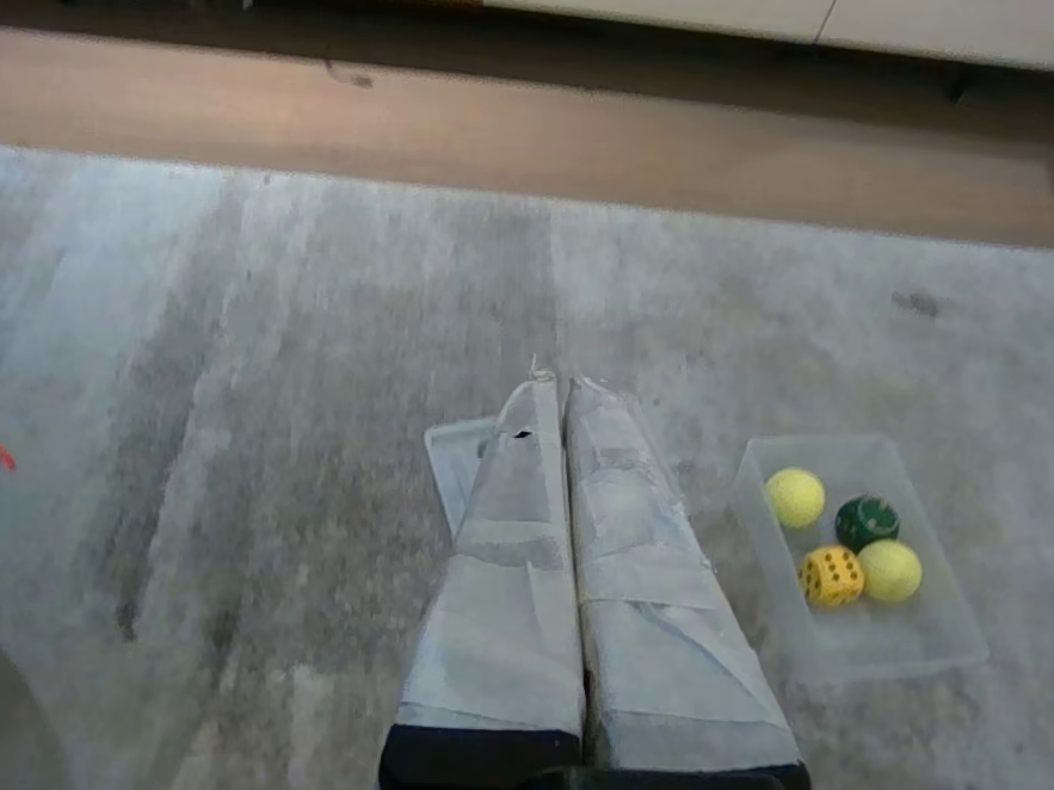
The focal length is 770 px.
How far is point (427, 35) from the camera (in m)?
1.428
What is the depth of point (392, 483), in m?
0.871
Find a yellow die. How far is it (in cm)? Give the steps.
Position in the image: (827, 571)
Opposite edges: (801, 588), (859, 566)
Size in the image = √((859 − 801)² + (588 − 566)²) = 62 px
Physical size ≈ 6.3 cm
Distance = focal length × physical size ÷ size in the image = 770 × 6.3 ÷ 62 = 78.2 cm
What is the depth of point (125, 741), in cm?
69.3
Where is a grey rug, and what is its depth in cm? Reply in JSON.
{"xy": [217, 329], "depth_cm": 97.0}
